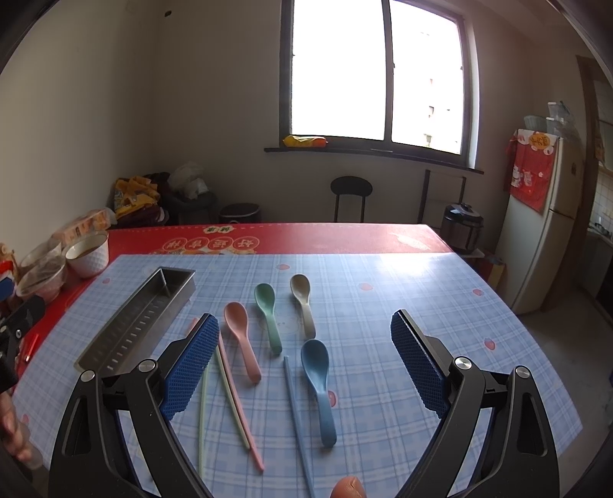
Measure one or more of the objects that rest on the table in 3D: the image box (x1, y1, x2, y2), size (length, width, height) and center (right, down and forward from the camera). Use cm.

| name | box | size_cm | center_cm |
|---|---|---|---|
| blue spoon | [301, 339, 337, 448] | [14.2, 3.2, 2.0] | [1.6, 17.0, 24.6] |
| pink spoon | [224, 302, 262, 384] | [14.3, 3.5, 2.0] | [-8.9, 13.0, 31.9] |
| green spoon | [254, 283, 282, 356] | [14.4, 3.2, 1.9] | [-5.6, 10.7, 36.6] |

